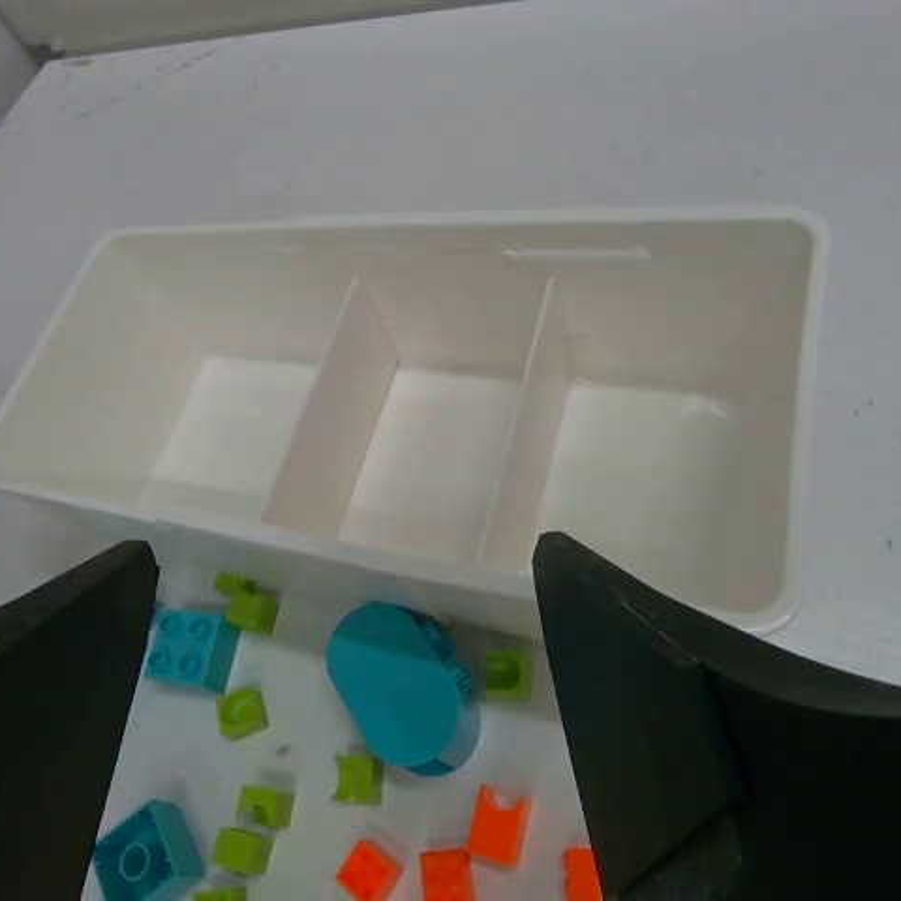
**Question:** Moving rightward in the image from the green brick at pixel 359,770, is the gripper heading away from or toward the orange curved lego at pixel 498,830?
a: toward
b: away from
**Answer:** a

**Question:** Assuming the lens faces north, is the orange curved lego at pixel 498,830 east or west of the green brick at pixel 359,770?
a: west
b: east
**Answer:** b

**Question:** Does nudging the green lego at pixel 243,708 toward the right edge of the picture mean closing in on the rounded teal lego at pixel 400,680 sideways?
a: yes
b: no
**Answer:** a

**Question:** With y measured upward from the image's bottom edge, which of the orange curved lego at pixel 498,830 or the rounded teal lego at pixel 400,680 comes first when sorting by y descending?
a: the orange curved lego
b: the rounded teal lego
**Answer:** b

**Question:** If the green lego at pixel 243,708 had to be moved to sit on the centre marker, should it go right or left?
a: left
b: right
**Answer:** b

